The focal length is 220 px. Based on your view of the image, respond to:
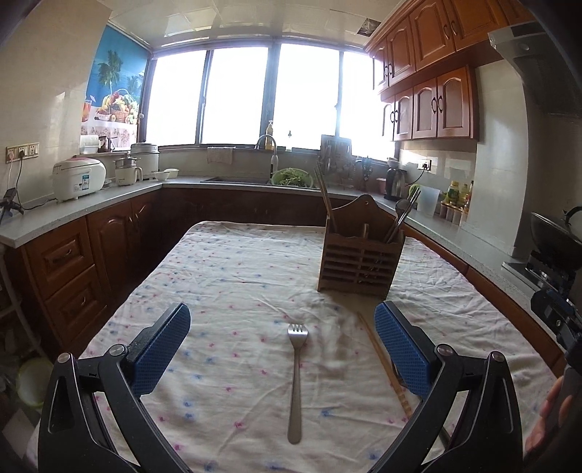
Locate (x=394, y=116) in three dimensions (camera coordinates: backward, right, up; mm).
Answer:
(-1461, 938, 993)

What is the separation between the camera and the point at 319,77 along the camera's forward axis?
1748mm

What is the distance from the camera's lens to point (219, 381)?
0.21 m

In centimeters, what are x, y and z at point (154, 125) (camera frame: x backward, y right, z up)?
(-188.1, -131.9, 119.6)

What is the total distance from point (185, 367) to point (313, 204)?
1283 millimetres

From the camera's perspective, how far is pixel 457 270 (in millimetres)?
521

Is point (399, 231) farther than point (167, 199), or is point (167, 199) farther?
point (167, 199)

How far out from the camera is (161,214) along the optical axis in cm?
143.2

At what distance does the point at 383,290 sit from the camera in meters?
0.39

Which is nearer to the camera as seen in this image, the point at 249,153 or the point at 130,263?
the point at 130,263

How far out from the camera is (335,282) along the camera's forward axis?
1.335 feet

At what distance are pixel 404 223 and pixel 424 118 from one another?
2.573ft

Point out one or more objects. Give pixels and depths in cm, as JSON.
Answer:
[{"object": "fork", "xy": [297, 378], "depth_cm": 22.5}, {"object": "flowery cloth", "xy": [226, 277], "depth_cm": 43.2}]

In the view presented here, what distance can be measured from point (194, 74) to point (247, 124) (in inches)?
33.43

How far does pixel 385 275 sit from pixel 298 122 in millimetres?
1905

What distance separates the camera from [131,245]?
107.8 cm

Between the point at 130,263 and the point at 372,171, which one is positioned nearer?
the point at 130,263

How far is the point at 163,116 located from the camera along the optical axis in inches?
73.11
